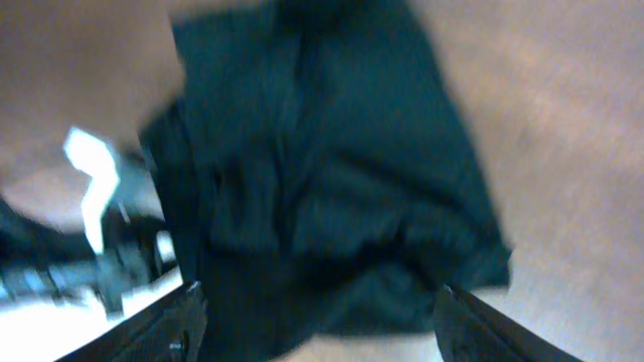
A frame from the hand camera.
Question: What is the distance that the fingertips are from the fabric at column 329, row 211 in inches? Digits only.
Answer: 8.4

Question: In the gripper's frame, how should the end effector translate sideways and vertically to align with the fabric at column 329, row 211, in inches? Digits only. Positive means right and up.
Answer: 0.3, -3.3

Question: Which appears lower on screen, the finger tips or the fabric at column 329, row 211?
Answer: the finger tips

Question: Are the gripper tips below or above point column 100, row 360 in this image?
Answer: above

